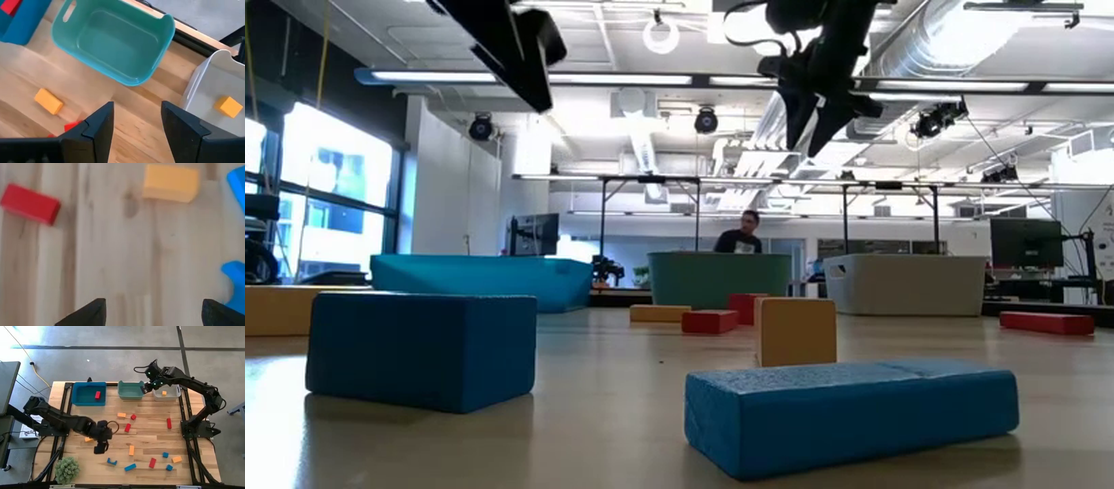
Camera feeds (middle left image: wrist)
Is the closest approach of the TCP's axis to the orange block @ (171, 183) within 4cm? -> no
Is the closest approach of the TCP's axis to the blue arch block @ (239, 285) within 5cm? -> no
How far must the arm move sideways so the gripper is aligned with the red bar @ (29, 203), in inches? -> left by 5.3in
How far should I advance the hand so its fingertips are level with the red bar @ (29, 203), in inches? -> ~6.4in
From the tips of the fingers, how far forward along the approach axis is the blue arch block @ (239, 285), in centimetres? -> ~13.3cm
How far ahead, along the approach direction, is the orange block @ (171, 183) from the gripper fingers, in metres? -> ~0.173m
